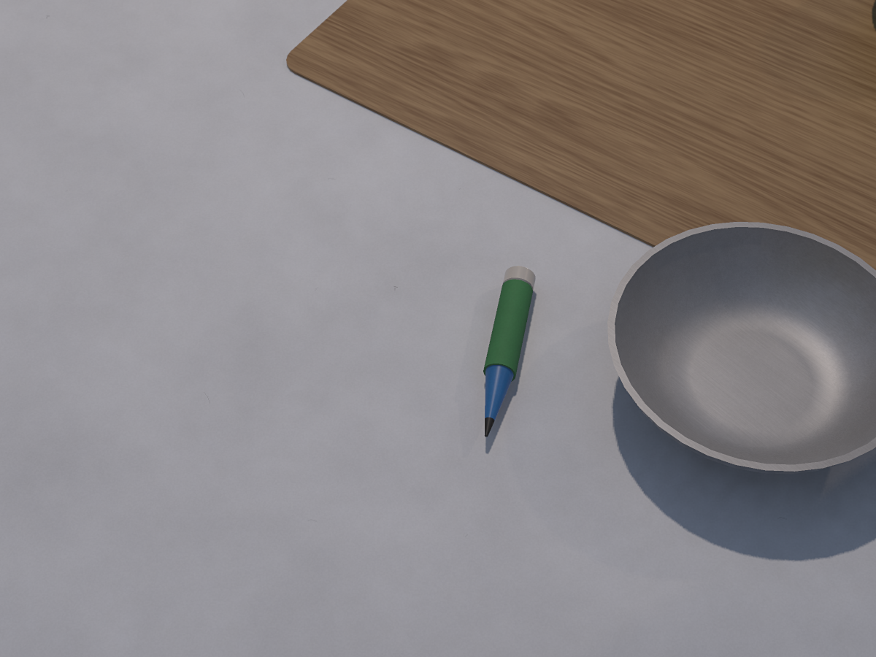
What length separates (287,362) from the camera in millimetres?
610

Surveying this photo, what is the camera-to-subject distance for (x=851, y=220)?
0.658m

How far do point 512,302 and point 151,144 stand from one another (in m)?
0.206

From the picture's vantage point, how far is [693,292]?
0.616m

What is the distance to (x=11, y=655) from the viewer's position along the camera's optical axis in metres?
0.527

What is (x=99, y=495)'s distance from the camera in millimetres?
570

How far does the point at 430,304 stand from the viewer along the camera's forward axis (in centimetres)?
63.0

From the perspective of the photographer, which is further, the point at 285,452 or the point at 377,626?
the point at 285,452

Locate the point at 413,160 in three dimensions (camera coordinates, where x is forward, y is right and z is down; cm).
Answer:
(68.4, -1.2, -8.1)

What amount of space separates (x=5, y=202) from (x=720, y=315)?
1.104 feet

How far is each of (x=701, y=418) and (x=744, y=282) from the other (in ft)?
0.235

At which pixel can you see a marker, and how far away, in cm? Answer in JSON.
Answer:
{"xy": [506, 339], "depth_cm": 60.0}

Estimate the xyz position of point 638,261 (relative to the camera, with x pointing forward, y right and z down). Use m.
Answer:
(0.600, 0.085, -0.028)

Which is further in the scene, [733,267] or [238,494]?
[733,267]

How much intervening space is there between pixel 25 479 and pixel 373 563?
0.484ft

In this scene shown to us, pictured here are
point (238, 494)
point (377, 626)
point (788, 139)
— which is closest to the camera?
point (377, 626)

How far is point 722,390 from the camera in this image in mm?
594

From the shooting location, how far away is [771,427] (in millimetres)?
583
